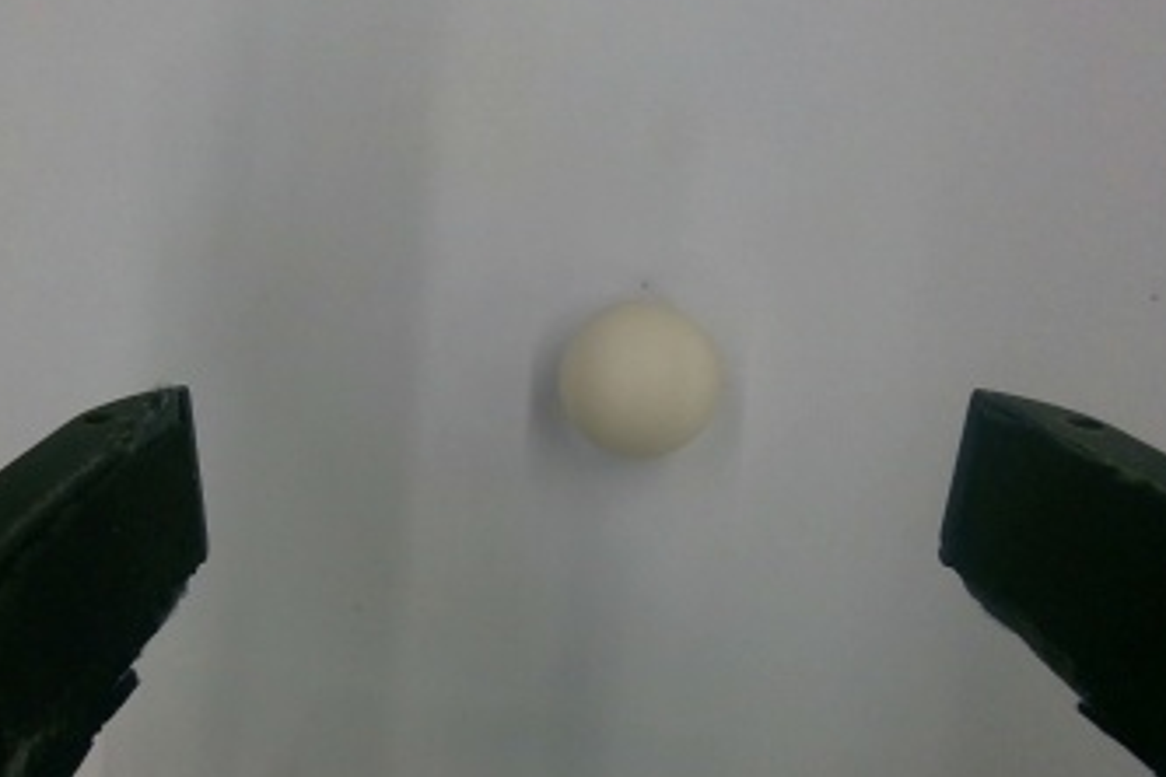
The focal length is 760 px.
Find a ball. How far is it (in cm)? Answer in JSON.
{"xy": [642, 376], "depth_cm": 17.8}
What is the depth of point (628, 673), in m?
0.215
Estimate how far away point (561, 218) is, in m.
0.222
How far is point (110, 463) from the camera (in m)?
0.070
